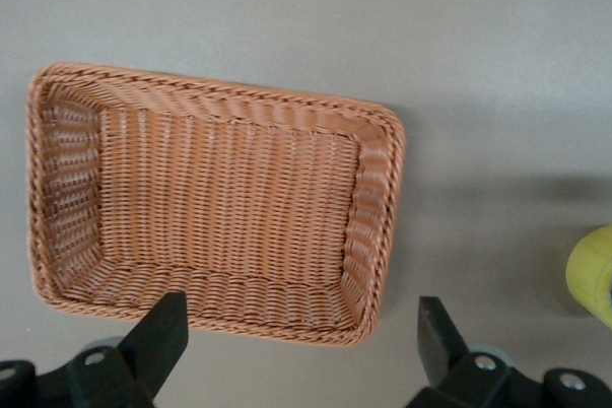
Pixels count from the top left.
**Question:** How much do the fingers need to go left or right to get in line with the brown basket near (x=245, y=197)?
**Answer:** left: 0.081 m

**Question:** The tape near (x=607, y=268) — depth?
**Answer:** 0.405 m

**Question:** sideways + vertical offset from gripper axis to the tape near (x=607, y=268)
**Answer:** right: 0.301 m and down: 0.062 m

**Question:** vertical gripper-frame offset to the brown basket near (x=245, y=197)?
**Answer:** up: 0.008 m

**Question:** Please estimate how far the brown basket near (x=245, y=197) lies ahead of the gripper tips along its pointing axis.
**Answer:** 0.268 m

